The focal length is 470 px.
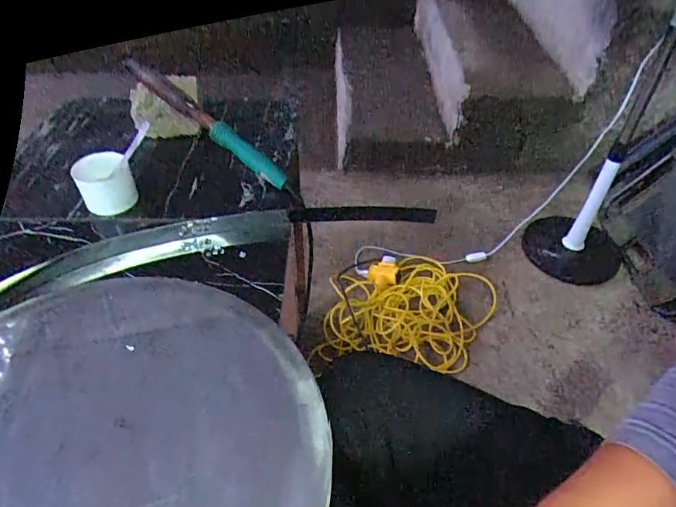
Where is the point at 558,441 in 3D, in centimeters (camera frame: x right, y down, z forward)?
(22.0, 18.8, 46.9)

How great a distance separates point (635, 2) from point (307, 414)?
5.314ft

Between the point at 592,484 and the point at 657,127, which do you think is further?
the point at 657,127

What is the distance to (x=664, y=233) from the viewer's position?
4.620ft

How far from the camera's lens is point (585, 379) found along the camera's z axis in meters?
1.138

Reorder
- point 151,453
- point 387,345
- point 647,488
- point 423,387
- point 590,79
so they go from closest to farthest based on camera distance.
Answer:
point 647,488
point 151,453
point 423,387
point 387,345
point 590,79

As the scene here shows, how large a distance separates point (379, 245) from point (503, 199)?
20.42 inches

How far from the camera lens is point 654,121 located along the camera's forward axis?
4.939 feet

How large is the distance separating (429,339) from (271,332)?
0.771 m

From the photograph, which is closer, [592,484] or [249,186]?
[592,484]

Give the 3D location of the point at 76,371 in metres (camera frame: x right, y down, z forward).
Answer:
(-0.243, 0.109, 0.438)

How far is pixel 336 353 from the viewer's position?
1.142 meters

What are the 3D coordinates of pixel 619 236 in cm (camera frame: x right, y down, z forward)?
(85.8, -5.1, 143.5)

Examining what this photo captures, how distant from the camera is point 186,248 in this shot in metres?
0.546

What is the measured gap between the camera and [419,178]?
1.823 m

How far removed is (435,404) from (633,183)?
54.18 inches

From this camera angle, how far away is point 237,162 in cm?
62.9

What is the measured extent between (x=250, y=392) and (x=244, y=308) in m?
0.093

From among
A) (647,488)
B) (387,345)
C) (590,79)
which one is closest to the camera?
(647,488)

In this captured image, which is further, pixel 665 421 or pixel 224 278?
pixel 224 278

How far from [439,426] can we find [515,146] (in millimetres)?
1572

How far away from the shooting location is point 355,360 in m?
0.537

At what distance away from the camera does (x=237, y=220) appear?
1.874 ft
